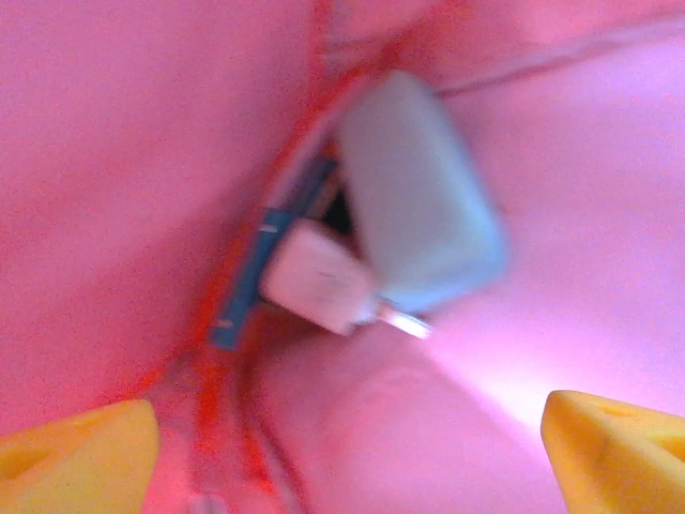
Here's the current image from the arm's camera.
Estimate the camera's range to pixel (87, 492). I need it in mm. 71 millimeters.
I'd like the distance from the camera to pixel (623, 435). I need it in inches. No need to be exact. 3 inches.
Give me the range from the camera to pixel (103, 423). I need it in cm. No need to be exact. 8 centimeters.
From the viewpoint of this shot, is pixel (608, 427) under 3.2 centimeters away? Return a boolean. False
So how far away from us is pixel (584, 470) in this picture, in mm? 79 millimeters.
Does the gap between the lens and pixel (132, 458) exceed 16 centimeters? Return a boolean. False
